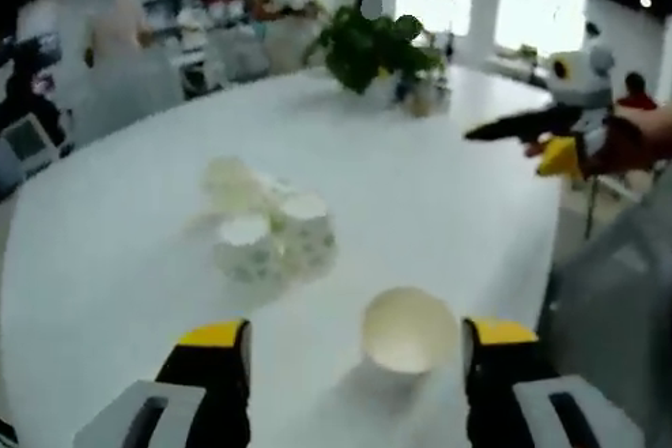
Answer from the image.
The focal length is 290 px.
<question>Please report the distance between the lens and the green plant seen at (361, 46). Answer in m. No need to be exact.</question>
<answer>around 0.66 metres</answer>
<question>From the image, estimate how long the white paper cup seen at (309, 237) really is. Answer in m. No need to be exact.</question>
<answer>around 0.09 metres</answer>
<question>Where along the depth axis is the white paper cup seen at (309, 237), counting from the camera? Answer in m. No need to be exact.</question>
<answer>around 0.30 metres</answer>
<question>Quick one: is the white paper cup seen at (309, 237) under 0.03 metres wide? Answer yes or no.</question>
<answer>no</answer>
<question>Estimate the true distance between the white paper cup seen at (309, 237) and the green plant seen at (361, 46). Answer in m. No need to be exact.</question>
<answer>around 0.56 metres</answer>
